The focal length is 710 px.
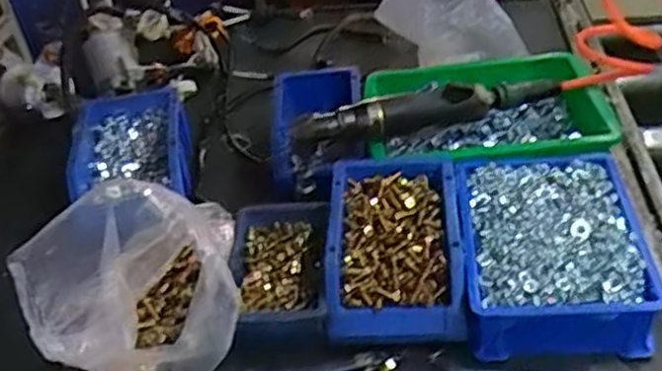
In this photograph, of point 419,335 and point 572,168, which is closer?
point 419,335

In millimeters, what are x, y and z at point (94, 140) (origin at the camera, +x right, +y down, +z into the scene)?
(-278, -53, 838)

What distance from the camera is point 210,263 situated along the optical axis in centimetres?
55.4

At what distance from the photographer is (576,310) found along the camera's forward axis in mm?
534

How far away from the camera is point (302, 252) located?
669 mm

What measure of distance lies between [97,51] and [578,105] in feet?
2.10

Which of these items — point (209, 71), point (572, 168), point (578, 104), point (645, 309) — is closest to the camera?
point (645, 309)

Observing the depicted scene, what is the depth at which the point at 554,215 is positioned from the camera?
613 millimetres

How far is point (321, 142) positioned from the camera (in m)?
0.70

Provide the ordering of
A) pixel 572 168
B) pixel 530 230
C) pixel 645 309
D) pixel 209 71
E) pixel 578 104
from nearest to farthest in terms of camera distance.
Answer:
pixel 645 309, pixel 530 230, pixel 572 168, pixel 578 104, pixel 209 71

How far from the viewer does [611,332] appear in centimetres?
54.6

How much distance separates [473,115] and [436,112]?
2.42 inches

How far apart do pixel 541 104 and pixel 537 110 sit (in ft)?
0.05

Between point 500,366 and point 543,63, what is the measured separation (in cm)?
38.4

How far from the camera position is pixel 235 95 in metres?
0.94

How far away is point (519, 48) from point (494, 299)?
1.256ft

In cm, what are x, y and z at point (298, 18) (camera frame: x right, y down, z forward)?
(-5.2, -27.1, 115.1)

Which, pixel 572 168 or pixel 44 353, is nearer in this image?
pixel 44 353

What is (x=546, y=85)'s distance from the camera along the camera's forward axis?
2.471ft

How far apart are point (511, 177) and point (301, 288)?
221mm

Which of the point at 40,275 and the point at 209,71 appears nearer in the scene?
the point at 40,275

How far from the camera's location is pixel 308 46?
3.531 feet

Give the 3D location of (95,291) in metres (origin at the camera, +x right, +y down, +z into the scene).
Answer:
(-0.198, 0.089, 0.598)
